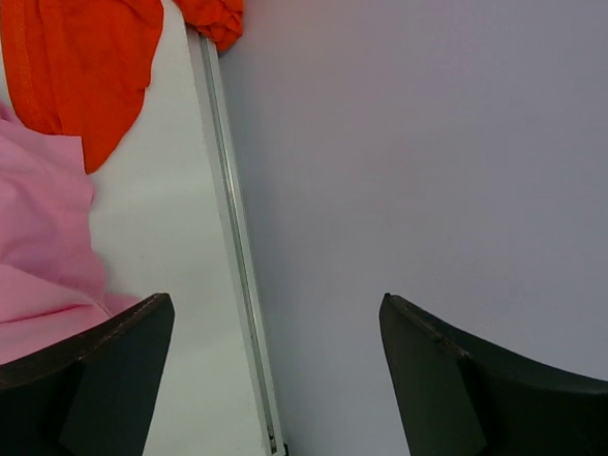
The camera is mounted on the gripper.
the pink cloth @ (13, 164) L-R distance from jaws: left 19.5 cm
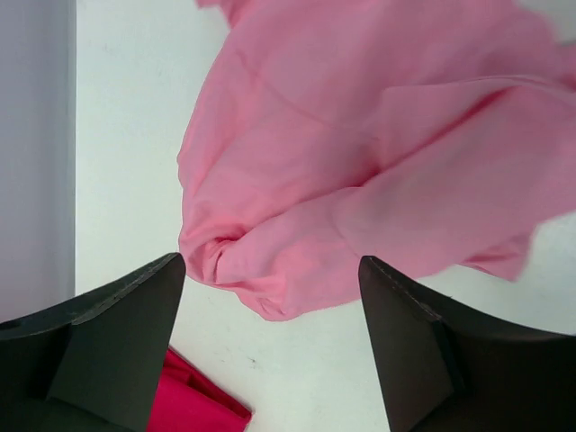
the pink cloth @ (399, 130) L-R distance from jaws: right 9.0 cm
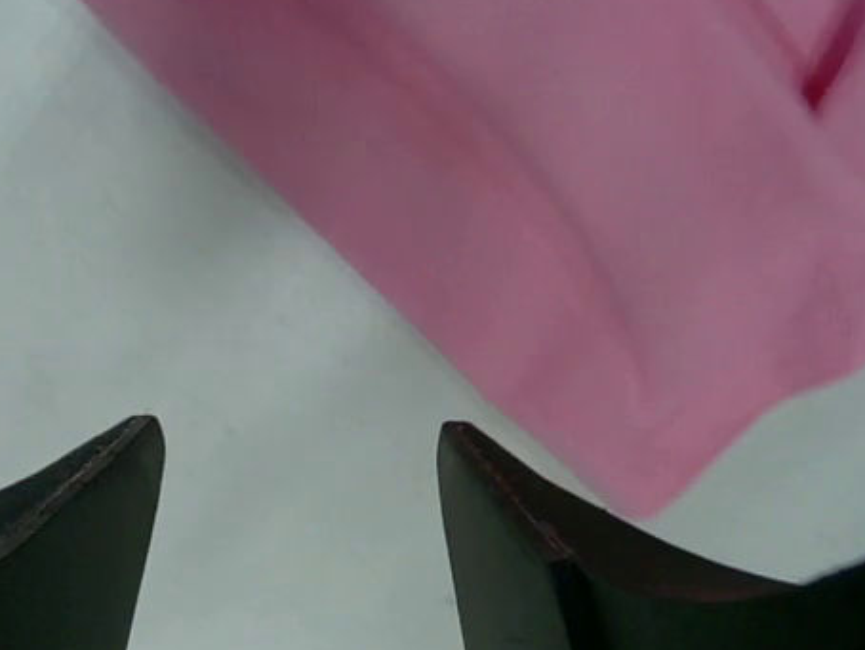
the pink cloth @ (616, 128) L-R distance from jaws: right 8.6 cm
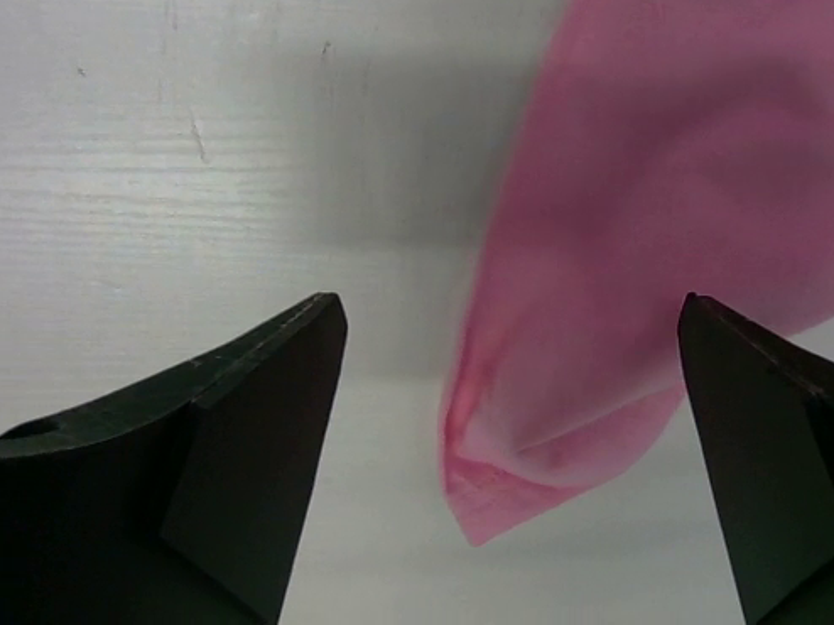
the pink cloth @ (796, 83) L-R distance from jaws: right 7.3 cm
